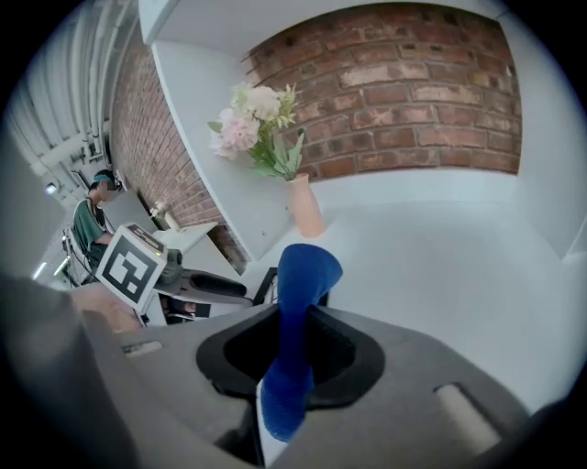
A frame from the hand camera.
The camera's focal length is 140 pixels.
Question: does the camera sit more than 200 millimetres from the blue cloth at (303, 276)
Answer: Nope.

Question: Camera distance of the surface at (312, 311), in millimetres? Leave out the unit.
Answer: 91

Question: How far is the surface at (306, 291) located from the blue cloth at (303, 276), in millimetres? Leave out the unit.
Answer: 13

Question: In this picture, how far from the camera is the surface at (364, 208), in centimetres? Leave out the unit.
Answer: 32.6

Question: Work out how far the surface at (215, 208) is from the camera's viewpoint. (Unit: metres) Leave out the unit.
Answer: 0.747

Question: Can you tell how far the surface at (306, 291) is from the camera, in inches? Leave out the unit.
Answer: 4.0

